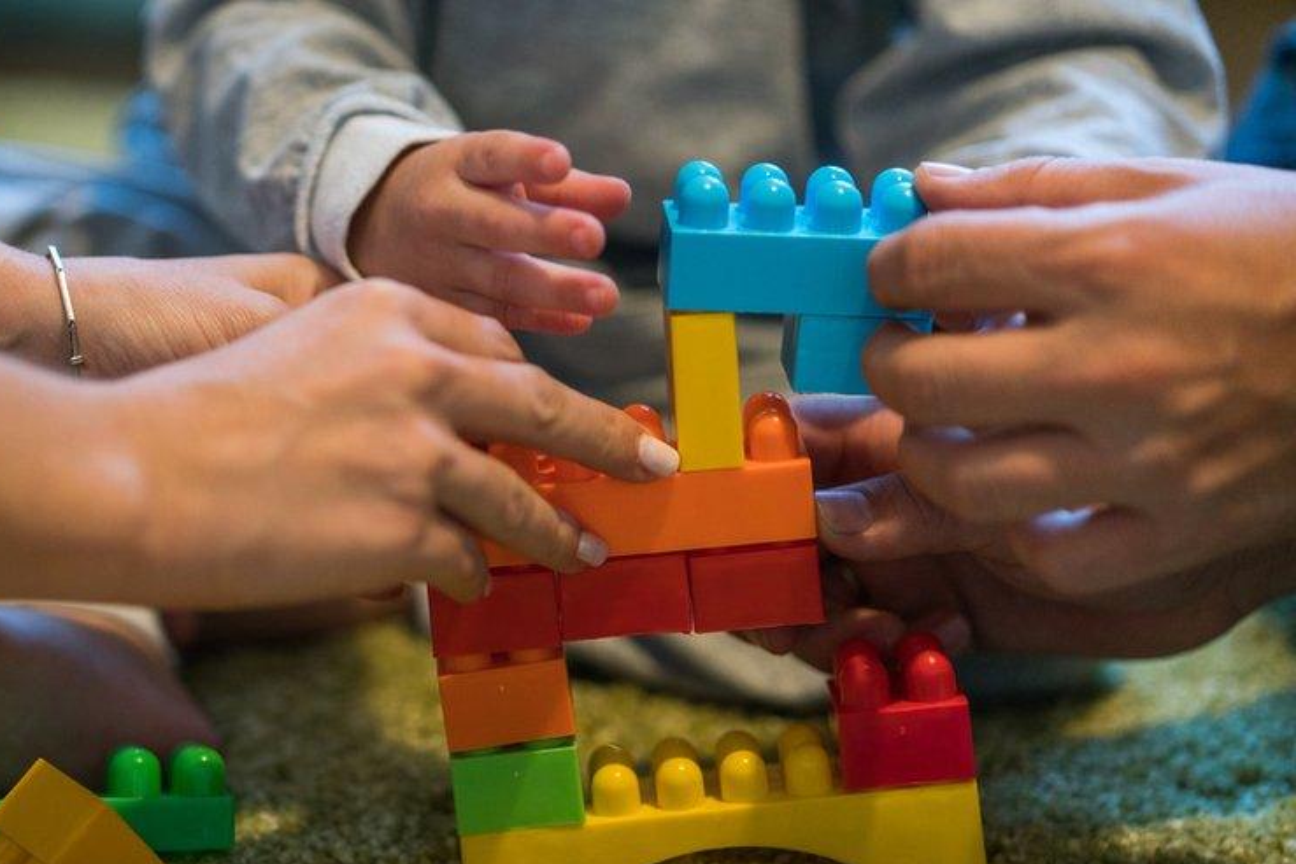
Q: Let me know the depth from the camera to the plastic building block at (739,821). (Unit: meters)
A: 0.61 m
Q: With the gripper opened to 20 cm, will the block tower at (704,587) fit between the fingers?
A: yep
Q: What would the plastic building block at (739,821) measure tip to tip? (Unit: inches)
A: 5 in
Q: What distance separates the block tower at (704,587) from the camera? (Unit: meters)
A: 0.60 m
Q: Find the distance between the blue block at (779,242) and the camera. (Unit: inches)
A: 23 in
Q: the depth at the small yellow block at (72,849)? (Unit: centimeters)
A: 59 cm
